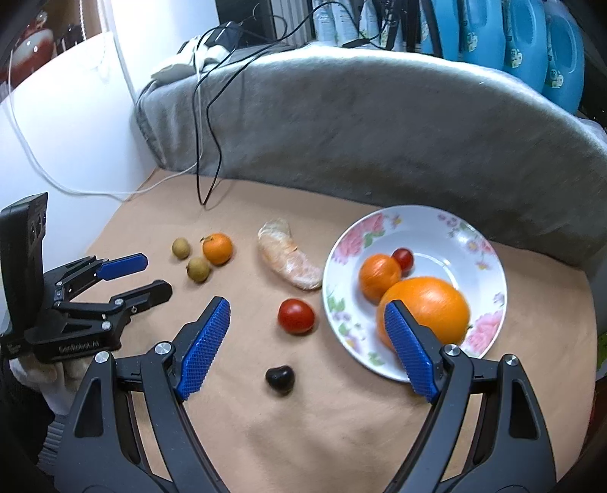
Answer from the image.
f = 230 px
Vertical direction of the dark fruit at (279, 379) from the cherry tomato at (404, 258) in the frame: down
The move from the mandarin at (217, 248) to the red tomato at (296, 315) in camera left/right, up/down and forward/back is 9.0 cm right, 5.3 cm down and 6.0 cm back.
For horizontal centring in the image, the floral white plate at (478, 235) has to move to the left.
To place the cherry tomato at (404, 258) at the red tomato at (296, 315), the robot would have to move it horizontally to the left in the image.
If the robot picked up the floral white plate at (478, 235), it would carry it to the dark fruit at (279, 379) by moving it to the left in the frame.
In the frame, the grey cloth-covered cushion at (379, 125) relative to the floral white plate at (478, 235) is on the left.
Sliding the red tomato at (296, 315) over to the floral white plate at (478, 235) would move it in the image in this vertical direction: up.
